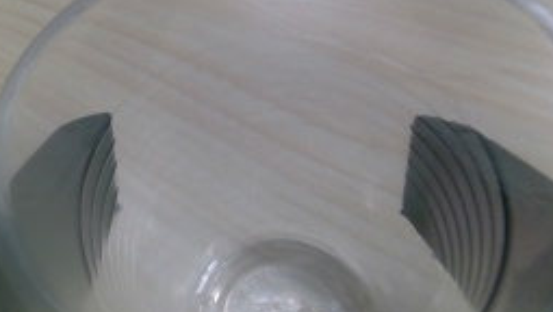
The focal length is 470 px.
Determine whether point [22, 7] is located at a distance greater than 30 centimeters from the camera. No
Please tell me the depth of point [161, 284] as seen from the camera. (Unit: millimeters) ~117 millimeters
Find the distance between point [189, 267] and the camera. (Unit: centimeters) ~12.3 centimeters
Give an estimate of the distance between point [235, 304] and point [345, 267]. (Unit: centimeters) ~2.8 centimeters
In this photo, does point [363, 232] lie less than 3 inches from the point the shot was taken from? No
